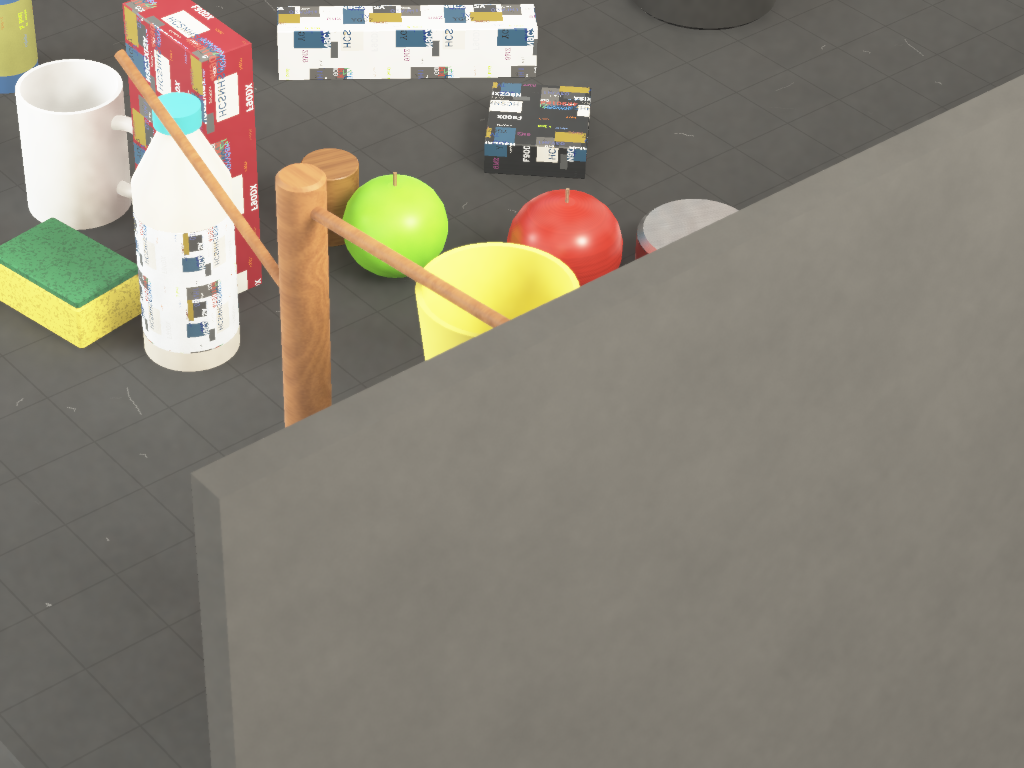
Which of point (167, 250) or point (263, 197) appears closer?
point (167, 250)

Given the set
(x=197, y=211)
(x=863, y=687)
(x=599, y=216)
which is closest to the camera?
(x=863, y=687)

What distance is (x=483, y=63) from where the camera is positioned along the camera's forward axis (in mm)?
1878

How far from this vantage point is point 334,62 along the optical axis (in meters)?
1.87

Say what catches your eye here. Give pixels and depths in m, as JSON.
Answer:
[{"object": "bottle", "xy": [184, 248], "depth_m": 1.528}, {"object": "sponge", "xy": [68, 282], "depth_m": 1.595}]

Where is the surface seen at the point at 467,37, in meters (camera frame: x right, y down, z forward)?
(-0.034, -0.264, 1.863)

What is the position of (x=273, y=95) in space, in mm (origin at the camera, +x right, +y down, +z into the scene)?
(-182, -220, 1858)

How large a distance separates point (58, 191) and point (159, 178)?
20.8 cm

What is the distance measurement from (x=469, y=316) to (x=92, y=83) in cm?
60.3

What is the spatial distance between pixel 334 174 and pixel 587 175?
0.21m

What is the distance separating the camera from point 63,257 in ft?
5.30

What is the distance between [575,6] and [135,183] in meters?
0.57

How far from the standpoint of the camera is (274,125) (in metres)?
1.82

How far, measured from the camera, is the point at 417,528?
3.432 ft

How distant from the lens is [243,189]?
63.39 inches

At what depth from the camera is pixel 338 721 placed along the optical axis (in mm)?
1079

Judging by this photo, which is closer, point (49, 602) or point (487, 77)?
point (49, 602)

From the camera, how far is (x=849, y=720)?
55.55 inches
